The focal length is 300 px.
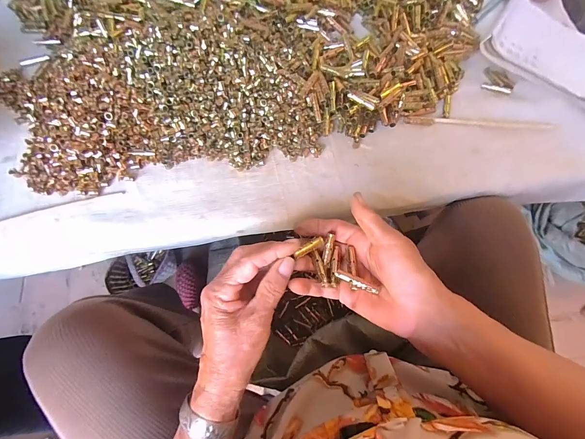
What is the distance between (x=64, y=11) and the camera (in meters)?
0.46

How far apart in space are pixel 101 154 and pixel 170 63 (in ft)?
0.48

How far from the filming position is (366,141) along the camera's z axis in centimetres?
40.9

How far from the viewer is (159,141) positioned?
15.53 inches

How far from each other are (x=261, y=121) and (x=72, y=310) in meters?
0.31

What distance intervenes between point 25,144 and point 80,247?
160mm

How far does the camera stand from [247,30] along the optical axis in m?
0.40

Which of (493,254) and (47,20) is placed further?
(47,20)

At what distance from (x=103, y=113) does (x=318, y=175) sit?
0.28 meters

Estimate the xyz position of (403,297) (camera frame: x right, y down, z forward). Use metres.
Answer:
(0.094, 0.066, 0.254)

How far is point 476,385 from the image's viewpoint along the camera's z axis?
0.26m

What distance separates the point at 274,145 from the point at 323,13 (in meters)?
0.25

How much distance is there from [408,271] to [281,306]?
1.411ft

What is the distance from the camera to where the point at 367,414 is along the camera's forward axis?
25.5 cm

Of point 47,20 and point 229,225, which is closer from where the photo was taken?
point 229,225

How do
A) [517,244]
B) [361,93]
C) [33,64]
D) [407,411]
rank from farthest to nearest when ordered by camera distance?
[33,64], [361,93], [517,244], [407,411]

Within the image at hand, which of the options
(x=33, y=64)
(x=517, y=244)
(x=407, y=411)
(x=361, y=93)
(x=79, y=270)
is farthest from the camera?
(x=79, y=270)

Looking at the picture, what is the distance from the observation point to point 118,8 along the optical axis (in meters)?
0.44

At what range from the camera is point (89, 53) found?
401 mm

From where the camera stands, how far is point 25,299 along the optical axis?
2.406ft

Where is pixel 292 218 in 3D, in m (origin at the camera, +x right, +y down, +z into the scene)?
(0.001, -0.002, 0.375)

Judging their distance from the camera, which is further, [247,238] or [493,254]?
[247,238]

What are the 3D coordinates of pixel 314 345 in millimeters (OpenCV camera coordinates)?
(33, 185, 439)
